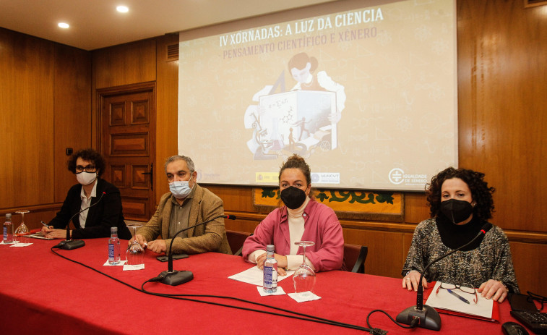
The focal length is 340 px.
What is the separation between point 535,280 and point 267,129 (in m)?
2.87

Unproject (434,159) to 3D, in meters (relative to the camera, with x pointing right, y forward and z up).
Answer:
(1.50, 3.17, 0.07)

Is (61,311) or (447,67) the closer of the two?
(61,311)

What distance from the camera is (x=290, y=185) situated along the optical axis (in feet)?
6.94

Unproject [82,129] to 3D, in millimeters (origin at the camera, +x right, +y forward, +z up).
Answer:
(-2938, 5234, 577)

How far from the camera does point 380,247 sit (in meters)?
3.44

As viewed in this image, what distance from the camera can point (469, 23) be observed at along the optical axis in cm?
312

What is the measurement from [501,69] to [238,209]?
3.03 m

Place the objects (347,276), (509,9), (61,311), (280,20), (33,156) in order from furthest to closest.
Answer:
1. (33,156)
2. (280,20)
3. (509,9)
4. (347,276)
5. (61,311)

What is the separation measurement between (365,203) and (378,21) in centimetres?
182

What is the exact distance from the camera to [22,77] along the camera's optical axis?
4531 mm

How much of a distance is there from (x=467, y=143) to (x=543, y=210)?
2.65 ft

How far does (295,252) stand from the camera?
2059 millimetres

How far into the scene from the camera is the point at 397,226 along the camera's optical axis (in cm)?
335

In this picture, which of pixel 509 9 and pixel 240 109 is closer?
pixel 509 9

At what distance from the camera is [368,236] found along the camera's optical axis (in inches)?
137

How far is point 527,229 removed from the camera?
9.68 ft

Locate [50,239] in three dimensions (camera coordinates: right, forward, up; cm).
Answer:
(-162, 248, -53)

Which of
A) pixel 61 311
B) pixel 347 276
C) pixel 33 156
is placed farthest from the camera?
pixel 33 156

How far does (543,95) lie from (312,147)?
2.06m

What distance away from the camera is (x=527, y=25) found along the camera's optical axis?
9.58ft

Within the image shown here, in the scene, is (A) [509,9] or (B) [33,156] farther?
(B) [33,156]

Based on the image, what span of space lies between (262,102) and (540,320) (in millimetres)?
3261
